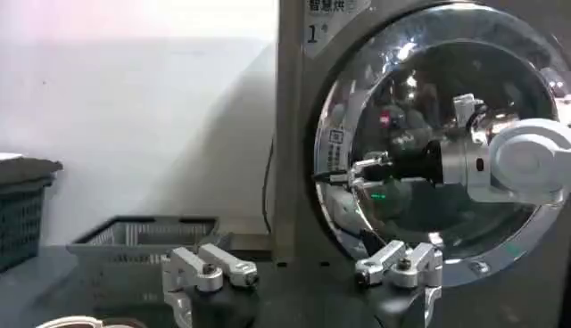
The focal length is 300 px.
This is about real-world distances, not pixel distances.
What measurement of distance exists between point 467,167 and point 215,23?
119.6 centimetres

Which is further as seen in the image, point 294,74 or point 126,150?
point 126,150

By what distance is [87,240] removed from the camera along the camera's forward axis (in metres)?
1.011

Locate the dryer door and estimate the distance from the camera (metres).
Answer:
(500, 258), 0.624 metres

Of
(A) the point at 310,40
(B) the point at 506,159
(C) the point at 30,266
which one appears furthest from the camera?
(C) the point at 30,266

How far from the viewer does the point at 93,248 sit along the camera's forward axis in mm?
904

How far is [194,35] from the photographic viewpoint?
1269mm

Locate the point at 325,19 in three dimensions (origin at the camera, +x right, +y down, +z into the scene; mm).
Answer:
(73, -280, 552)

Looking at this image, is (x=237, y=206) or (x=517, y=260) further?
(x=237, y=206)

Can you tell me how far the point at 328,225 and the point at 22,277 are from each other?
1314 mm

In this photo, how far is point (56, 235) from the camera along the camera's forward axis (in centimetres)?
140.1

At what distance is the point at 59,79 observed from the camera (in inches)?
50.26

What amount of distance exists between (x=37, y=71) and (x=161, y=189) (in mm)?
723

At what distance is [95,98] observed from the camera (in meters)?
1.298

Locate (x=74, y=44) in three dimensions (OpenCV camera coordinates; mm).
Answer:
(-909, -531, 1253)

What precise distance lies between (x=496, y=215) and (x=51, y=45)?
1.707 m

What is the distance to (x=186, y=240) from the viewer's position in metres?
1.197

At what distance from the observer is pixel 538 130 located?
0.364 m
